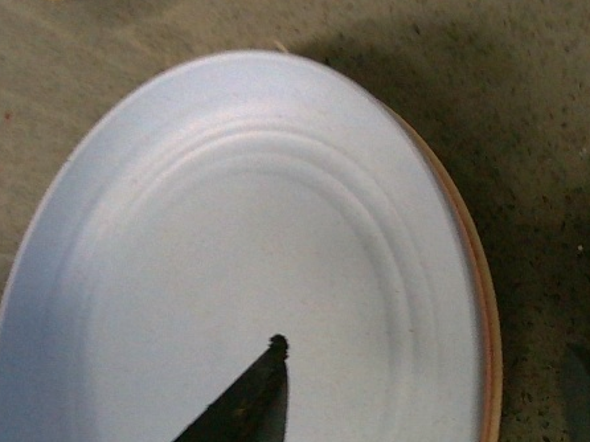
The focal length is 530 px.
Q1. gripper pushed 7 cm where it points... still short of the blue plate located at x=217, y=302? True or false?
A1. true

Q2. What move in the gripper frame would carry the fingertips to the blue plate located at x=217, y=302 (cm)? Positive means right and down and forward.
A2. (-7.1, 5.6, 9.4)

